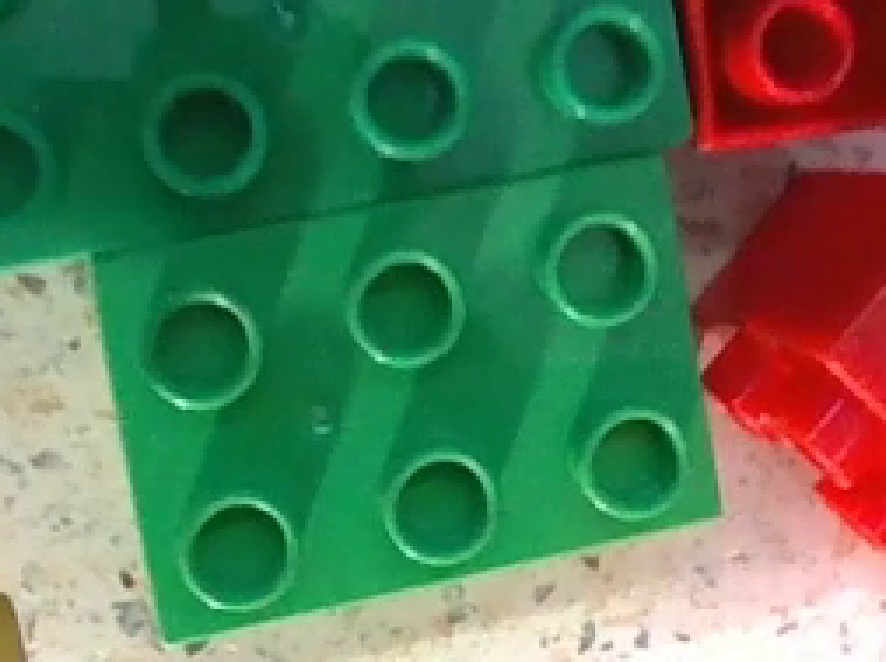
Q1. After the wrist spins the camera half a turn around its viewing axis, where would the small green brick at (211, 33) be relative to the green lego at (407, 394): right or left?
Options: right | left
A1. right

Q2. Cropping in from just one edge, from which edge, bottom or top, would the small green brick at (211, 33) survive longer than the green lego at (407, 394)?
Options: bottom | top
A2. bottom

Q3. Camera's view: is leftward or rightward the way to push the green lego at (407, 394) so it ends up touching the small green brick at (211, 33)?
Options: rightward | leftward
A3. leftward

